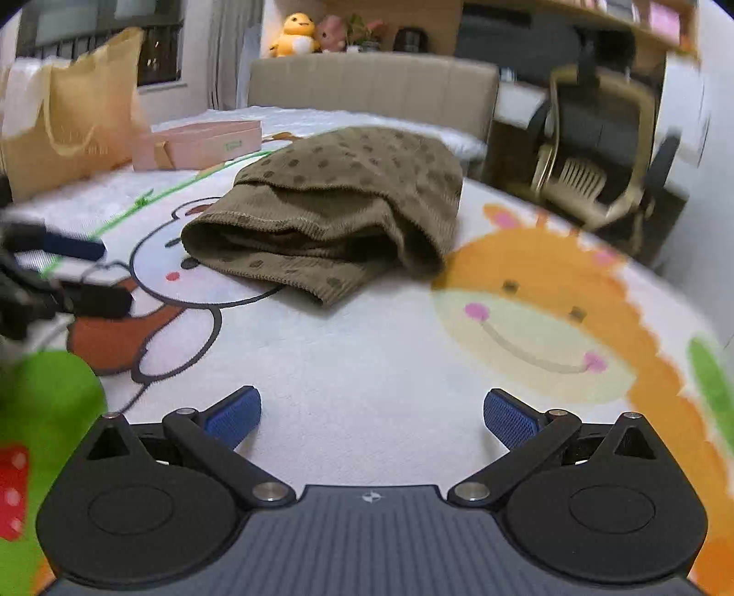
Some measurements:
From the camera's point of view, is the point at [286, 344] more than 400 mm away? Answer yes or no.
Answer:
no
what depth is the point at [311, 113] at
Answer:
1401 mm
the camera and the point at [588, 405] less than 100 mm apart? Answer yes or no.
Answer:
no
Is the point at [313, 477] more than 65 mm from where the picture was taken? Answer yes or no.
Answer:
yes
